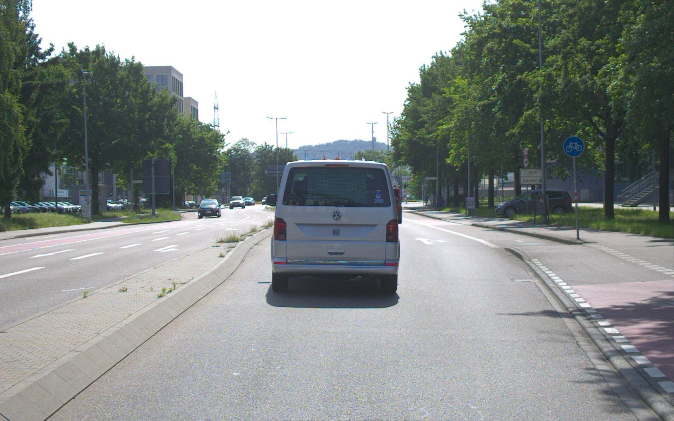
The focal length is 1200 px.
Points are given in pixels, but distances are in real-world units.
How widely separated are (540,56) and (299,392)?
47615mm

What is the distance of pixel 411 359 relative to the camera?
1102cm

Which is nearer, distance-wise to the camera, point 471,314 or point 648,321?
point 648,321

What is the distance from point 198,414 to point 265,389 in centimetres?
115

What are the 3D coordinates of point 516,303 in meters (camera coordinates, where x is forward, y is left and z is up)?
(16.77, -2.54, -1.35)

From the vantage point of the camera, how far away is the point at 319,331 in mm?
13202

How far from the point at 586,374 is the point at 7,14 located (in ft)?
173

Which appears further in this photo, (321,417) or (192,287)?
(192,287)

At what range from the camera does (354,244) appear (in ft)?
53.3

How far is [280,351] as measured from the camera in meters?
11.4

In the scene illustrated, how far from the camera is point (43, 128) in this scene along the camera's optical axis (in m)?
64.7

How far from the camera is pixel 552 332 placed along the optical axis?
1335 cm

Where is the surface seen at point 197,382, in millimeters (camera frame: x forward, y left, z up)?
(9518, 1090, -1391)

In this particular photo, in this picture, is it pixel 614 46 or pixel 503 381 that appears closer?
pixel 503 381

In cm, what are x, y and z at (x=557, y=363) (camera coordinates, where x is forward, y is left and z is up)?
(1098, -203, -142)

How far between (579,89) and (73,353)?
4026 cm

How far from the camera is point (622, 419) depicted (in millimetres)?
8411

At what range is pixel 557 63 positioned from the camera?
167ft

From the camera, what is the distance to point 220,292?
58.0 ft

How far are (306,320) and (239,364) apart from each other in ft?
12.2

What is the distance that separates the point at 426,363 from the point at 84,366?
10.2 feet

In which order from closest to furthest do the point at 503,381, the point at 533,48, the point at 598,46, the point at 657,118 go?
the point at 503,381 < the point at 657,118 < the point at 598,46 < the point at 533,48

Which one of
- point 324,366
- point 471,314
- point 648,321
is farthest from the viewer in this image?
point 471,314
